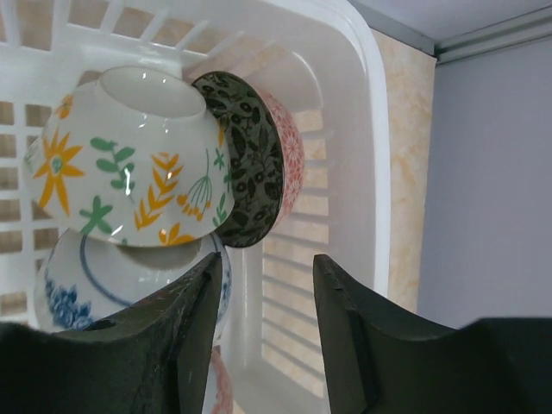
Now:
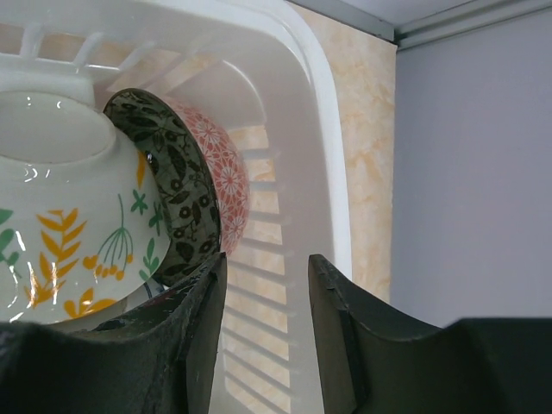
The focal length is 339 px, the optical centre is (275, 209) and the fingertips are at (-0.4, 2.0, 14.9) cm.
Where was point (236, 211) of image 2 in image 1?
[295, 175]
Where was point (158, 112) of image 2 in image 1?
[229, 96]
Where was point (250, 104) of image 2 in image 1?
[310, 92]
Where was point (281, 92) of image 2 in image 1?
[339, 80]
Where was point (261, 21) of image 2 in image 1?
[330, 18]
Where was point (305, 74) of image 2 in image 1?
[362, 65]
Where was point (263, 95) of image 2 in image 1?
[322, 84]
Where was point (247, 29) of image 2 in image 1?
[318, 23]
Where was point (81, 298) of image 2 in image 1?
[171, 230]
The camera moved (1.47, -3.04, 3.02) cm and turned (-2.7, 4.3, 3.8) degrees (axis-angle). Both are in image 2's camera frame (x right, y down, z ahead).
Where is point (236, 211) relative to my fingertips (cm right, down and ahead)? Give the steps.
Match in image 1: (295, 175)
Lens distortion: small
Corrected for the turn = (295, 175) rotated by (2.7, -4.3, -3.8) degrees = (267, 158)
Shift in y = 158 - 211 = -53 px
Pixels from centre = 158 - 209 = -51 px
Depth = (focal length * move down - pixels from centre * move ahead) / shift = (339 * (-3.04) - (-51) * 3.02) / (-53) = (-1030.56 - (-154.02)) / (-53) = -876.54 / (-53) = 16.5 cm
Right of the camera = (x - centre x) * depth / focal length = (236 - 275) * 16.5 / 339 = -1.9 cm
Down from the camera = (y - centre y) * depth / focal length = (211 - 209) * 16.5 / 339 = 0.1 cm
From the fingertips = (right, down, depth) - fingertips = (-1.9, 0.1, 16.5) - (-0.4, 2.0, 14.9) = (-1.5, -1.9, 1.6) cm
Between the fingers? no
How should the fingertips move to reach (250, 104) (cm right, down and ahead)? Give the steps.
Match in image 1: (310, 92)
Lens distortion: small
Corrected for the turn = (310, 92) rotated by (2.7, -4.3, -3.8) degrees = (276, 73)
Shift in y = 73 - 104 = -31 px
Pixels from centre = 73 - 209 = -136 px
Depth = (focal length * move down - pixels from centre * move ahead) / shift = (339 * (-3.04) - (-136) * 3.02) / (-31) = (-1030.56 - (-410.72)) / (-31) = -619.84 / (-31) = 20.0 cm
Right of the camera = (x - centre x) * depth / focal length = (250 - 275) * 20.0 / 339 = -1.5 cm
Down from the camera = (y - centre y) * depth / focal length = (104 - 209) * 20.0 / 339 = -6.2 cm
From the fingertips = (right, down, depth) - fingertips = (-1.5, -6.2, 20.0) - (-0.4, 2.0, 14.9) = (-1.1, -8.2, 5.1) cm
Between the fingers? no
